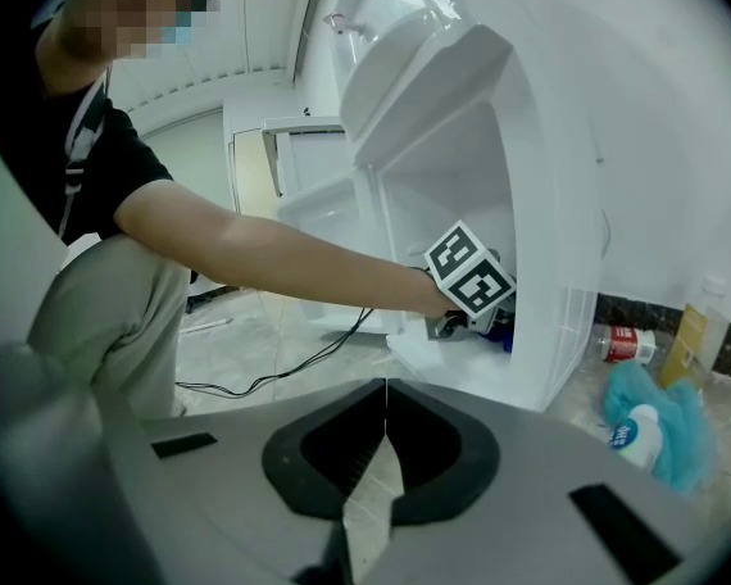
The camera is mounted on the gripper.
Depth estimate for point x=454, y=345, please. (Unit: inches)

12.4 in.

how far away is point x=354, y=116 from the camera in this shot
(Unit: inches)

8.2 in.

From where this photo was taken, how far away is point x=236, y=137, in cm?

163.2 cm.

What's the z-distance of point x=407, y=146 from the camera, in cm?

21.9 cm.

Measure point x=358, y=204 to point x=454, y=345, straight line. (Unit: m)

0.313 m.

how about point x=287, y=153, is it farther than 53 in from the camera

No.

